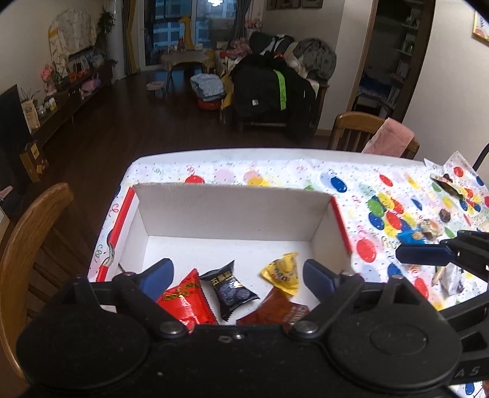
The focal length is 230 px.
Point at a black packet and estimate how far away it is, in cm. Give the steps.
Position in the image: (230, 290)
Endpoints: (214, 269), (239, 307)
Apparent span = √((239 - 214)² + (307 - 269)²) = 45 px
Real span ≈ 5.9 cm
Distance = focal length × real span / apparent span = 230 × 5.9 / 45 = 30.2 cm
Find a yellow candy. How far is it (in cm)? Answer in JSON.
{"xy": [282, 274], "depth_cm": 29.9}
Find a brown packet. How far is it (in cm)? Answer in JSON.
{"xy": [275, 312], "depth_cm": 24.7}
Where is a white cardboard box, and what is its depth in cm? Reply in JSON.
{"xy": [232, 187], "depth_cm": 29.3}
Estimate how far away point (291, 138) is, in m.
1.987
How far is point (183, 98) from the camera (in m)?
2.579
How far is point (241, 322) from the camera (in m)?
0.258
